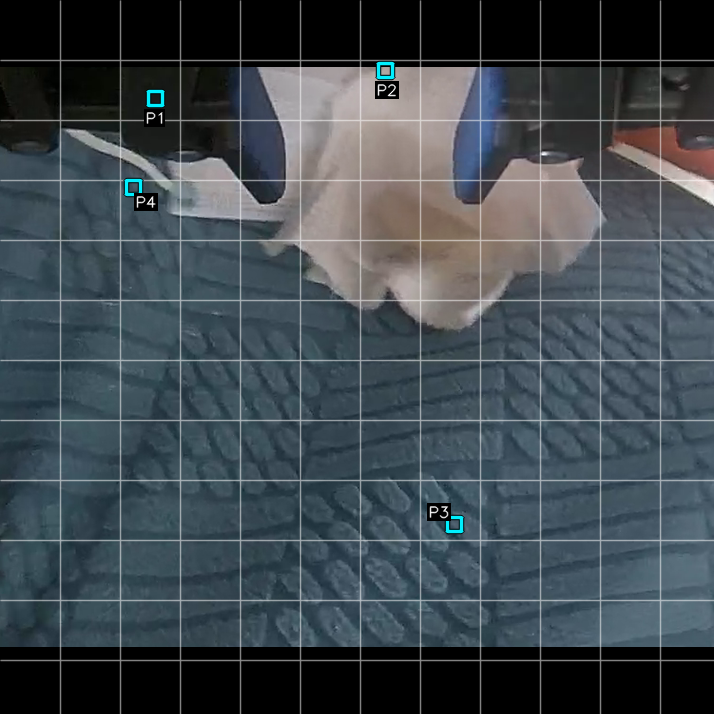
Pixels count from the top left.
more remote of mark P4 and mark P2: mark P2
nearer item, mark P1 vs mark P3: mark P1
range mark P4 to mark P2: 110 mm
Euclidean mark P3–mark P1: 150 mm
